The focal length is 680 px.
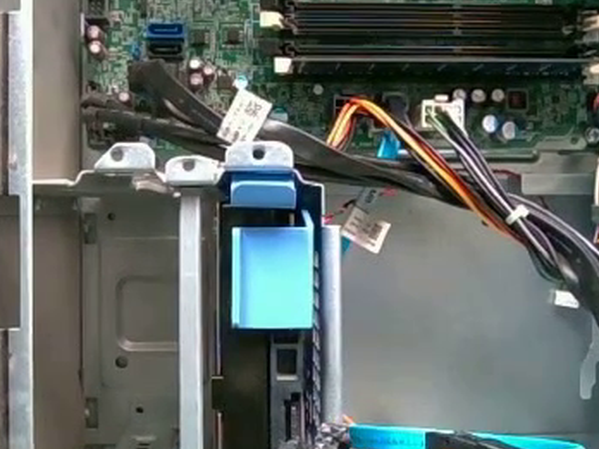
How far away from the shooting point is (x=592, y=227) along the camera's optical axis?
1.105 feet

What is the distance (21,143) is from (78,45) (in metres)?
0.157

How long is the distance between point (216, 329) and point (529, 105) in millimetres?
211

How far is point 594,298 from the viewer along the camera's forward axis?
0.800 ft

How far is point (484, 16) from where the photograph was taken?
316 mm

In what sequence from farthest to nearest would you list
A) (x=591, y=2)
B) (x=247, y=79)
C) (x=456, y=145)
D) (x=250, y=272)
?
1. (x=591, y=2)
2. (x=247, y=79)
3. (x=456, y=145)
4. (x=250, y=272)

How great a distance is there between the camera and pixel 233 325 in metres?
0.174

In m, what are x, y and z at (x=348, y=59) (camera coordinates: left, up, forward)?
(-0.020, 0.069, 0.285)

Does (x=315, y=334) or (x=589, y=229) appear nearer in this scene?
(x=315, y=334)

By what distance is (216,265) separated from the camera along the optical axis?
7.08 inches

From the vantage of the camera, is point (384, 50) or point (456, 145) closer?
point (456, 145)

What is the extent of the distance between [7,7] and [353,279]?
0.219 meters

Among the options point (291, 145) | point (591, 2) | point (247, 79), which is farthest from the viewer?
point (591, 2)

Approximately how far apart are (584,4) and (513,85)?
0.047 meters

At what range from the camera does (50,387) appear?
0.256 meters

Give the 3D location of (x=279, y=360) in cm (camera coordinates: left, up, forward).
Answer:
(0.5, -3.6, 18.0)

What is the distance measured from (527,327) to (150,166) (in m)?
0.240

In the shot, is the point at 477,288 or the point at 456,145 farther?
the point at 477,288

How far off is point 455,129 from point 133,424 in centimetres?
20.0

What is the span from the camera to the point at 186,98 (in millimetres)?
251

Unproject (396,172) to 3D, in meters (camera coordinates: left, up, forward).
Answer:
(-0.037, 0.020, 0.265)

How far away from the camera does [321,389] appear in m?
0.188

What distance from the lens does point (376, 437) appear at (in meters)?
0.218
